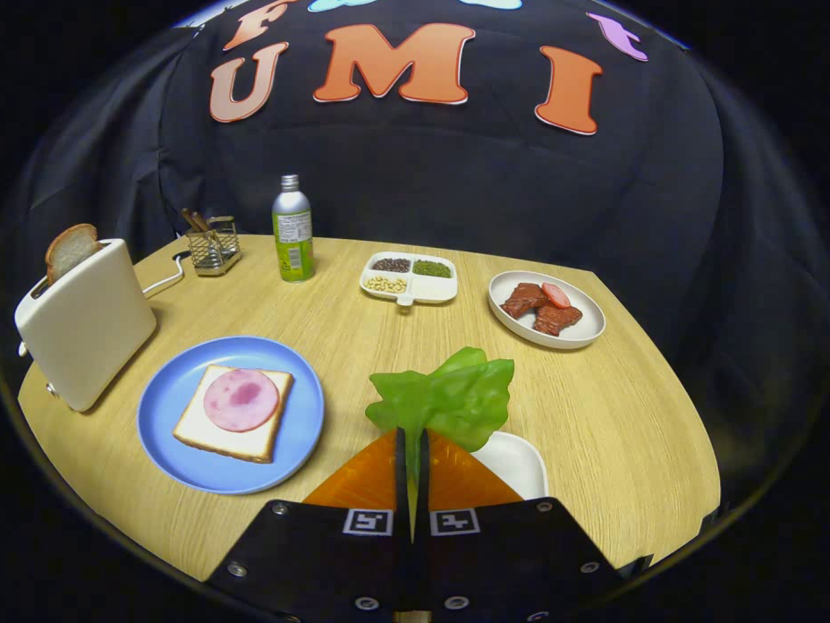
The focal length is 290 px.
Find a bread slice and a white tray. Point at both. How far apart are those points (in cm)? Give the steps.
Bread slice: at (249, 445), depth ~ 19.9 cm
White tray: at (427, 288), depth ~ 47.4 cm
Gap in the image plane ~ 24.1 cm
Depth gap = 47.4 - 19.9 = 27.5 cm
Distance = sqrt(gap in the image plane**2 + depth gap**2) = sqrt(24.1**2 + 27.5**2) = 36.6 cm
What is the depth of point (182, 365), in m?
0.248
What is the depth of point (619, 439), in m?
0.250
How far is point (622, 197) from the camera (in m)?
0.556
